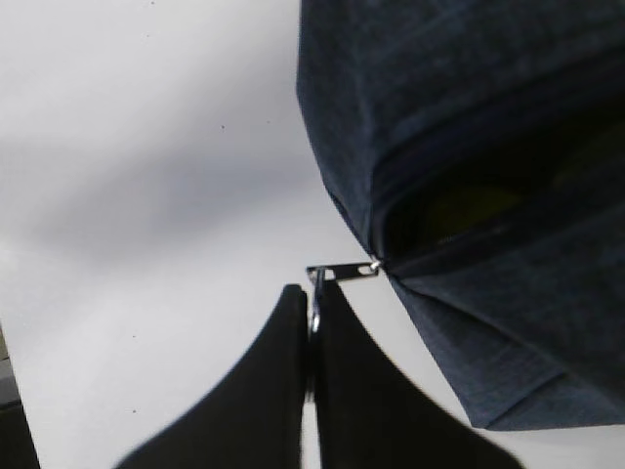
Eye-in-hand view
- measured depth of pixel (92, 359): 9.0in
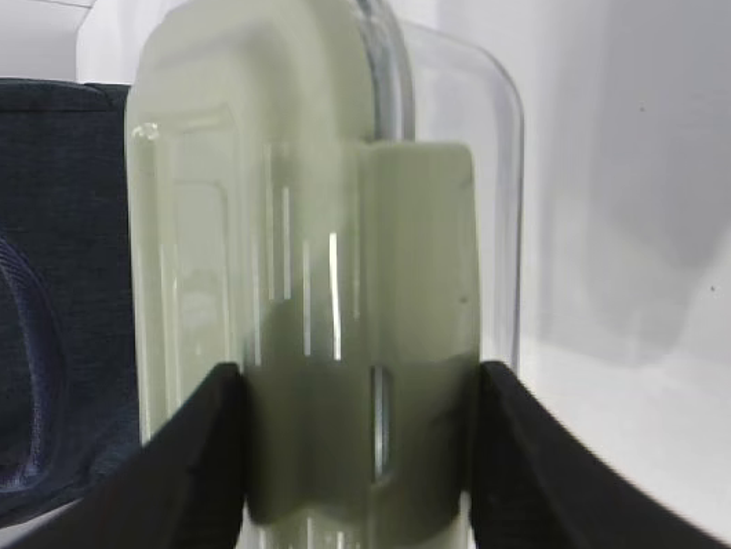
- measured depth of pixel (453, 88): 8.0in
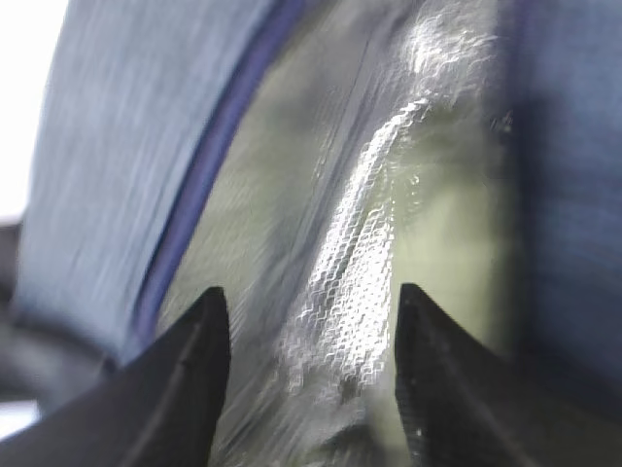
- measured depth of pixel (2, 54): 11.5in
